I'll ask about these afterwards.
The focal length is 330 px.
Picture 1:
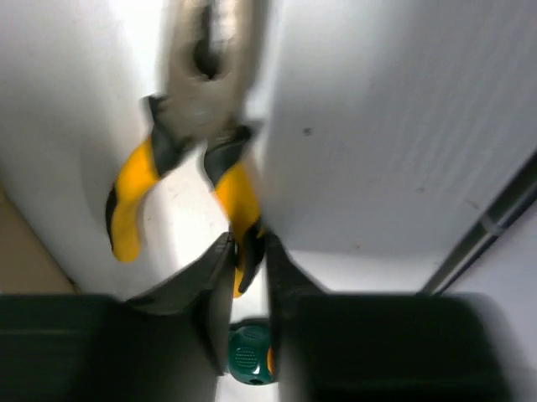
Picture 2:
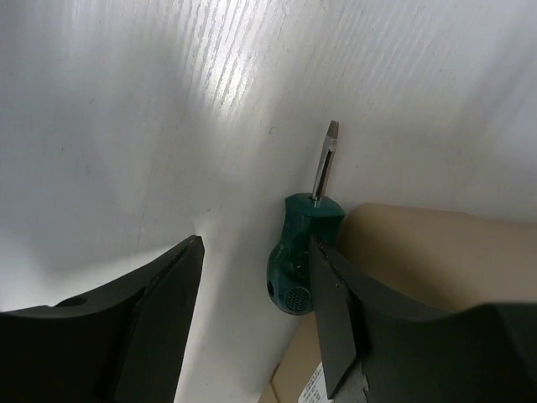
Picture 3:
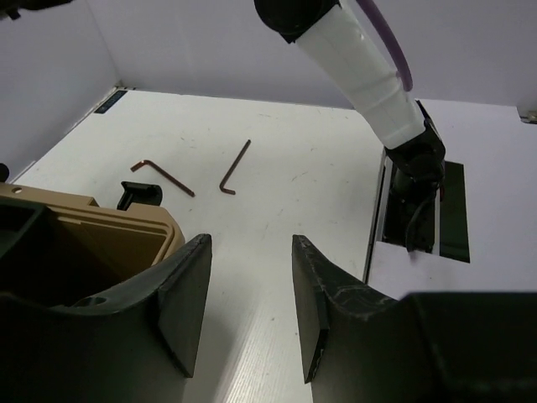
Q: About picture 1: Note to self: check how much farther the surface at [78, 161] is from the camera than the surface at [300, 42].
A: The camera's distance to the surface at [78, 161] is greater than its distance to the surface at [300, 42] by 2.0 inches.
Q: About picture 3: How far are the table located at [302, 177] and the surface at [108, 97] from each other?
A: From the table located at [302, 177] to the surface at [108, 97] it is 24.2 inches.
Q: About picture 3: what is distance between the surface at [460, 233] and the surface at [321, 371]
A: The distance separating the surface at [460, 233] and the surface at [321, 371] is roughly 19.1 inches.
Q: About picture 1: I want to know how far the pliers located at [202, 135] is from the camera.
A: Relative to the camera, the pliers located at [202, 135] sits at a depth of 4.1 inches.
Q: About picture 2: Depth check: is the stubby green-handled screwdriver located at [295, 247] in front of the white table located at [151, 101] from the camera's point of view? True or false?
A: false
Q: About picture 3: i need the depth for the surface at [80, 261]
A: Along the camera's viewing axis, the surface at [80, 261] is 16.3 inches out.
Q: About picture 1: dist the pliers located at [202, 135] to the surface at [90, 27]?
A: From the pliers located at [202, 135] to the surface at [90, 27] it is 1.8 inches.
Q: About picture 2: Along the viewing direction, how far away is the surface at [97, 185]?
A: Seen from the camera, the surface at [97, 185] lies at a depth of 4.8 inches.
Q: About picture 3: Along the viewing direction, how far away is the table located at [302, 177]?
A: The distance from the camera to the table located at [302, 177] is 23.3 inches.
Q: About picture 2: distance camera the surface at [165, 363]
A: The surface at [165, 363] lies at roughly 3.9 inches from the camera.
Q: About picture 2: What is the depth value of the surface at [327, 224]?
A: The surface at [327, 224] is at a depth of 5.9 inches.
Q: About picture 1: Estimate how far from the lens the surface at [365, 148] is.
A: The estimated depth of the surface at [365, 148] from the camera is 4.3 inches.
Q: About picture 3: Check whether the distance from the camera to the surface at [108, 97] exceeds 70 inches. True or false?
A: false
